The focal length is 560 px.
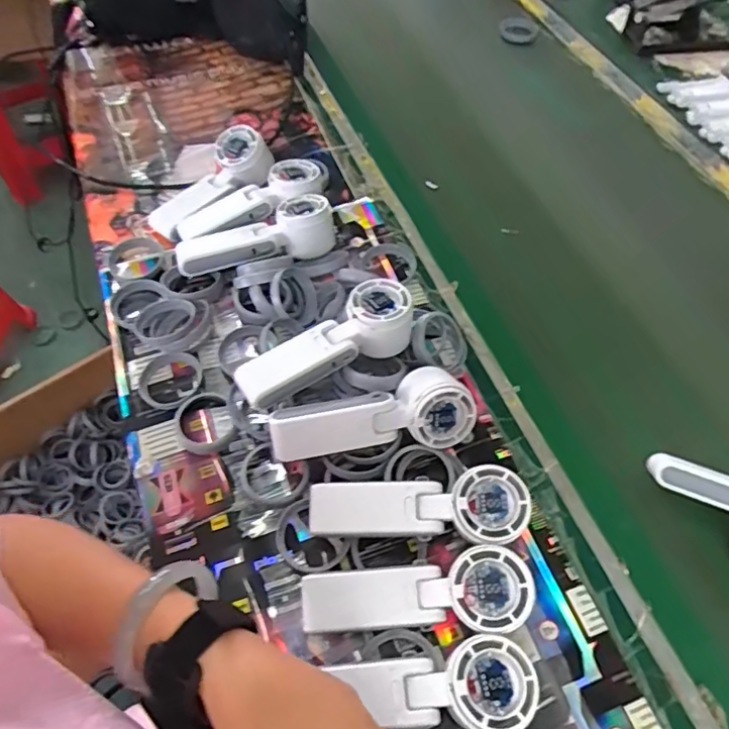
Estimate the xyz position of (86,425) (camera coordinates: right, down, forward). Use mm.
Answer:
(-576, 126, 1168)

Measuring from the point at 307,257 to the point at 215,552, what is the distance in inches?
12.78

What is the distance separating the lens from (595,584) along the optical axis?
0.443 metres

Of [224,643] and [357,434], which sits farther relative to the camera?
[357,434]

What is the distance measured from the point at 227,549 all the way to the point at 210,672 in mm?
171

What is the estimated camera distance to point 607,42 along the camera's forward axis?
0.881 metres

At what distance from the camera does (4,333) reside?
1.525 meters

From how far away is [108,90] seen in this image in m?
0.894

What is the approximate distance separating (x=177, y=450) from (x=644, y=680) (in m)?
0.410

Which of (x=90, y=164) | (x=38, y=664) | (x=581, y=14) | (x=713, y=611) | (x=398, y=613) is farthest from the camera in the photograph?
(x=581, y=14)

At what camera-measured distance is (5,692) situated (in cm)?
25.1

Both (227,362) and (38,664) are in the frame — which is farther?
(227,362)

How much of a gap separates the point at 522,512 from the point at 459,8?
1.174 metres

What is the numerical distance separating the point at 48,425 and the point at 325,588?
971mm

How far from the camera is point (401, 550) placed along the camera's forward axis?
0.466m

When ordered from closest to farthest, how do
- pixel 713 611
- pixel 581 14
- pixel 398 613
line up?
pixel 398 613
pixel 713 611
pixel 581 14

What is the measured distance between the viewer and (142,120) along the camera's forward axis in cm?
84.4

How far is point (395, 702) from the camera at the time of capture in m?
0.371

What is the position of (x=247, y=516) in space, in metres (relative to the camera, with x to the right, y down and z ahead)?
(-0.098, 0.128, 0.476)

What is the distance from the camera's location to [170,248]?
65.3 cm

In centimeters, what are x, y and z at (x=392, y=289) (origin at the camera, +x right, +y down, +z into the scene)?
(2.5, -6.8, 51.3)

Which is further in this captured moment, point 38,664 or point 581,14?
point 581,14

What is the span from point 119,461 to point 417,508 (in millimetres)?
861
